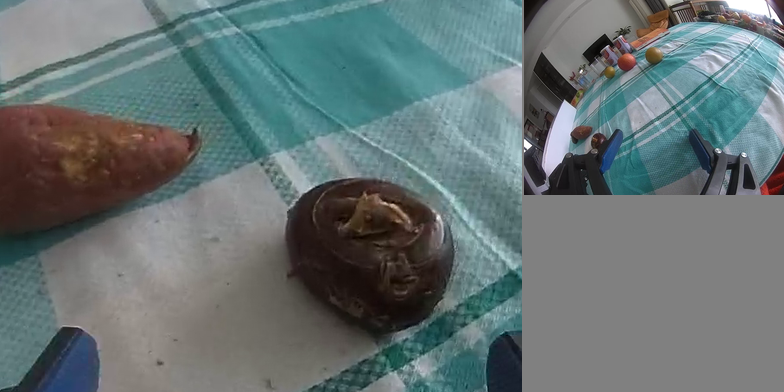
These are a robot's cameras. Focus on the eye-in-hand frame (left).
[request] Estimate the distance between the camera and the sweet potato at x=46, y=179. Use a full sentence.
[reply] Seen from the camera, the sweet potato at x=46, y=179 lies at a depth of 14.0 centimetres.
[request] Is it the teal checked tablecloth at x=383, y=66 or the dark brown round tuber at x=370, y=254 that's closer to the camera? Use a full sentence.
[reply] Looking at the teal checked tablecloth at x=383, y=66 and the dark brown round tuber at x=370, y=254, what sits nearer the lens is the dark brown round tuber.
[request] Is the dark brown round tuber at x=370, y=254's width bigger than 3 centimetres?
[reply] Yes
